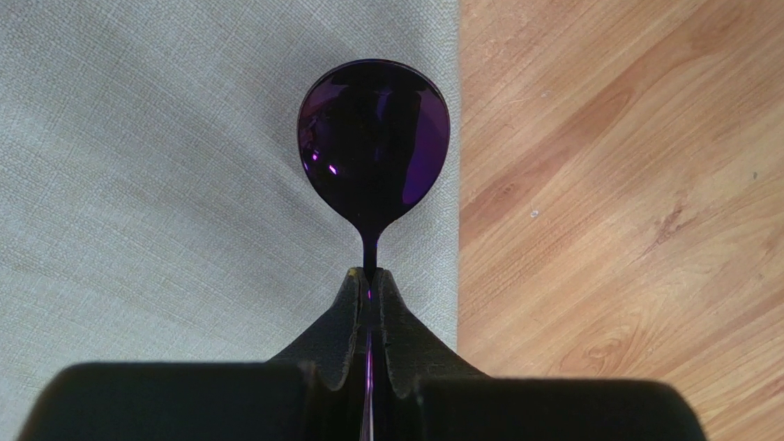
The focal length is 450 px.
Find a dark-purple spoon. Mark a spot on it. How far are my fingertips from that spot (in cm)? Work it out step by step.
Where the fingertips would meet: pixel (371, 282), depth ≈ 14.9 cm
Dark-purple spoon: pixel (374, 119), depth ≈ 11.5 cm
Ahead = object depth − fingertip depth = 11.5 − 14.9 = -3.4 cm
Right of the fingertips ≈ 0.1 cm
Down from the fingertips ≈ -4.5 cm
Total distance = √(ahead² + right² + down²) = √((-3.4)² + 0.1² + (-4.5)²) = 5.6 cm
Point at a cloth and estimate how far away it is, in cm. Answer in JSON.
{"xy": [135, 239], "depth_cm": 15.4}
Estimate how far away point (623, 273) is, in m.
0.191
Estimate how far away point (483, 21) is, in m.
0.138
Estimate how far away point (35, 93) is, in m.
0.129
